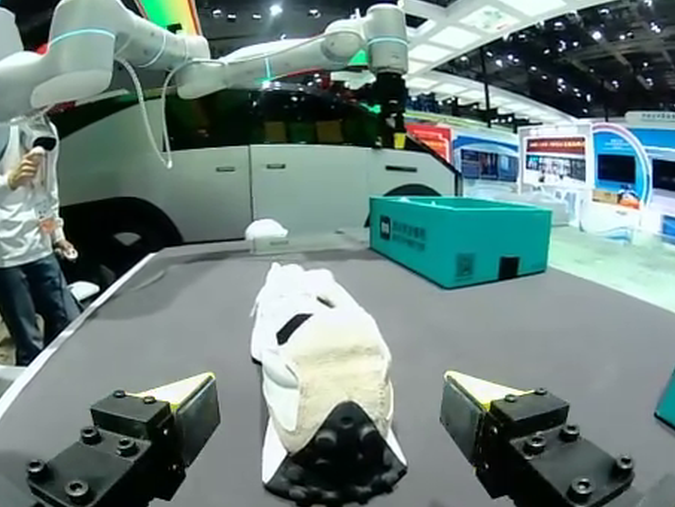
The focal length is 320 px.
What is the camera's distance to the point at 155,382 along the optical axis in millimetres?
263

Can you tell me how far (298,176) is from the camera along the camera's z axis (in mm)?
2621

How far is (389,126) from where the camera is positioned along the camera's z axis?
70.3 cm

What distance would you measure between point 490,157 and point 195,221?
246.07 inches

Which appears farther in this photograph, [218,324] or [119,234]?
[119,234]

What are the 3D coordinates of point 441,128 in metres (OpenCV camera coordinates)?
(2.229, -2.670, 6.143)

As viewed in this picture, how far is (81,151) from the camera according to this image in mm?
1992

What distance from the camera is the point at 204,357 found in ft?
1.046

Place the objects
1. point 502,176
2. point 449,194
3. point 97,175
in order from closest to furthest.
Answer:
point 97,175
point 449,194
point 502,176

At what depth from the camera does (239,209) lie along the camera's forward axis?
252.3cm

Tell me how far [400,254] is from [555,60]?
719.0cm

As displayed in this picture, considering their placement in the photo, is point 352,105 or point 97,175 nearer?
point 97,175

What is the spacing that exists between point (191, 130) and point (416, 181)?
6.941ft

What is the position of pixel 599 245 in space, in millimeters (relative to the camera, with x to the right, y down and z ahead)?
(4360, -187, 3910)

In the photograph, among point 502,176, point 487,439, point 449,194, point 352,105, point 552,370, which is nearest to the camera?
point 487,439

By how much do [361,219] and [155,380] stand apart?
266.5 centimetres

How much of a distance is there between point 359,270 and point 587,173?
6908 mm

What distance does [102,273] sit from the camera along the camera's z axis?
208.5 cm

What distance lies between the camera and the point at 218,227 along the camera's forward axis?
98.50 inches

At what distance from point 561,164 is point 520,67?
2.331 meters

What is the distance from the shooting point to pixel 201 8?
412.7 cm

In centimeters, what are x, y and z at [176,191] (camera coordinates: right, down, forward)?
(-132.0, -52.1, 233.4)

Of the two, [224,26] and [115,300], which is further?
[224,26]
